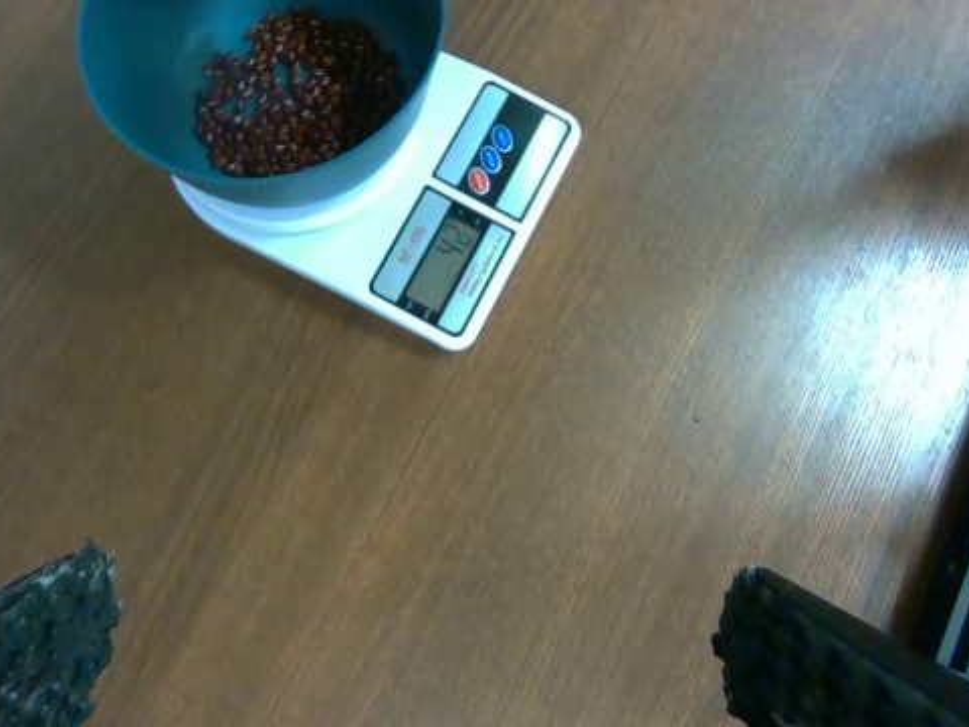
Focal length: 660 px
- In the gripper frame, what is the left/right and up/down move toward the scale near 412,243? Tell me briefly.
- Move 0.9 cm left and 2.5 cm down.
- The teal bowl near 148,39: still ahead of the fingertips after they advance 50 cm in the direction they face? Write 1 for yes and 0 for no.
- 0
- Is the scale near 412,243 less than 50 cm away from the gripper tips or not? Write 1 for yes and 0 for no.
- 1
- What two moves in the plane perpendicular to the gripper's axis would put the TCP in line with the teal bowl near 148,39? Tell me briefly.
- The gripper should go 14.3 cm left and 7.5 cm up.
